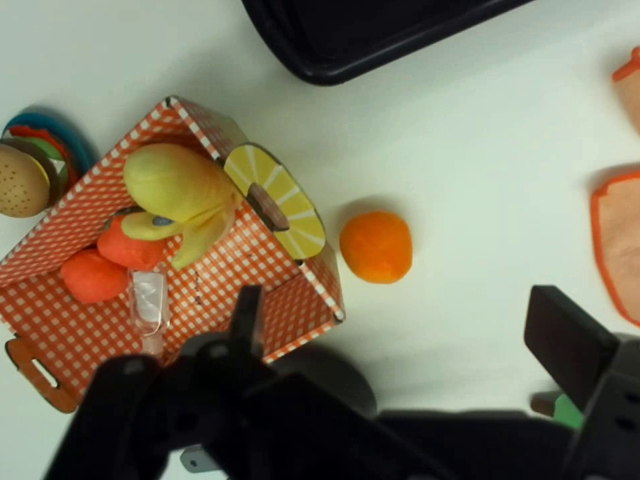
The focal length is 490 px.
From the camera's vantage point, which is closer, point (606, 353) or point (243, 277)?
point (606, 353)

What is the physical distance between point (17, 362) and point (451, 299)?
34.6cm

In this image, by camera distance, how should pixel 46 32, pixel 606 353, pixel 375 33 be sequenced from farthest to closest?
pixel 46 32 > pixel 375 33 > pixel 606 353

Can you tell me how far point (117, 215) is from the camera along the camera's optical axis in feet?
1.309

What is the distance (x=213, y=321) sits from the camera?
1.502 feet

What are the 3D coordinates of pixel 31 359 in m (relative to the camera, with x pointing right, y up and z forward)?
(-0.238, -0.099, 0.392)

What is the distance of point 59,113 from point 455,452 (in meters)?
0.450

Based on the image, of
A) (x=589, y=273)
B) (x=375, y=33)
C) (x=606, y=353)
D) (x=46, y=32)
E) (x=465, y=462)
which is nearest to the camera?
(x=465, y=462)

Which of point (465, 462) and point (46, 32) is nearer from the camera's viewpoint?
point (465, 462)

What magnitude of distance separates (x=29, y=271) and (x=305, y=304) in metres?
0.243

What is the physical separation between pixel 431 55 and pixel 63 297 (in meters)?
0.371

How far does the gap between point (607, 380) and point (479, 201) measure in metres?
0.277

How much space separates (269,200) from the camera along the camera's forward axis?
0.974 feet

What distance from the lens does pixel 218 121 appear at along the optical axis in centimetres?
33.3

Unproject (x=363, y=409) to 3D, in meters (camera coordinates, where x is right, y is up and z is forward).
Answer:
(0.034, -0.135, 0.393)

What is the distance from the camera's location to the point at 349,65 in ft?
1.060

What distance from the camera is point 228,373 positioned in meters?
0.106

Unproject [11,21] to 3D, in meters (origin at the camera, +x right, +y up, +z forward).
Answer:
(-0.263, 0.186, 0.406)

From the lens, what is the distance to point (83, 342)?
1.418ft

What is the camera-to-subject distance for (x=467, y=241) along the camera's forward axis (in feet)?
1.238

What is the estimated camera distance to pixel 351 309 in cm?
42.3

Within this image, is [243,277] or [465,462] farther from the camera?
[243,277]

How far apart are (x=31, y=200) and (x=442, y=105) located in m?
0.331
